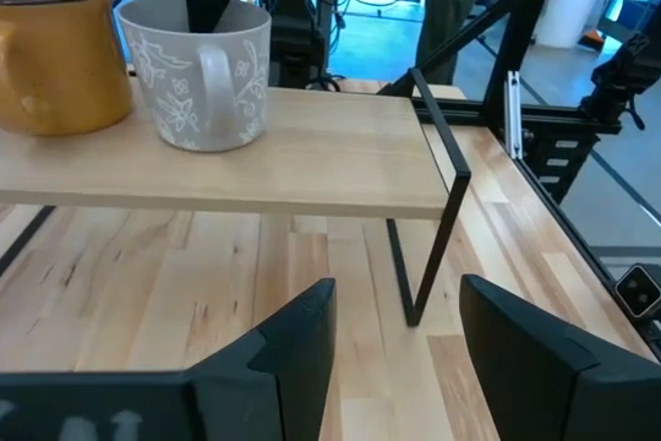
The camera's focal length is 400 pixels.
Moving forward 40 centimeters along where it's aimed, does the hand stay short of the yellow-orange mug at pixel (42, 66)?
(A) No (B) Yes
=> A
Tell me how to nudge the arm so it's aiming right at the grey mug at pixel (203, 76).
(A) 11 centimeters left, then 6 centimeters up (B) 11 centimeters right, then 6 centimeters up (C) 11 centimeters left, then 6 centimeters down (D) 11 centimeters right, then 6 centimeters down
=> A
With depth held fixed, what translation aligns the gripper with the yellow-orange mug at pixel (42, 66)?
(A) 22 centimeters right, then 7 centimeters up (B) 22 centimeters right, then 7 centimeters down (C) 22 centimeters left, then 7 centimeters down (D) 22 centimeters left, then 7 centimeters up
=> D
